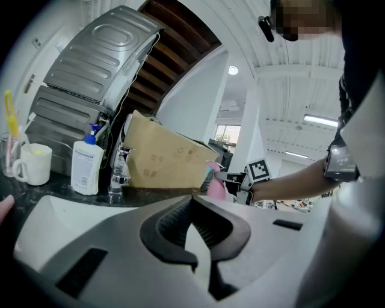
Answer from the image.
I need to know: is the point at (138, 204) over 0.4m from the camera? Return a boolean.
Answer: false
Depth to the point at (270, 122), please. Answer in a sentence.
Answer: I'd say 2.46m.
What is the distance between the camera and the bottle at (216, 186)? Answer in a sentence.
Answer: The depth is 0.33m.
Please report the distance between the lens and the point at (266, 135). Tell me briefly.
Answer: Around 3.17m.
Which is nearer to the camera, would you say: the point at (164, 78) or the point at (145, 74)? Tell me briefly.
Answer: Looks like the point at (145, 74).
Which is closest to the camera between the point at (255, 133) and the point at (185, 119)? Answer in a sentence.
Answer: It's the point at (185, 119).
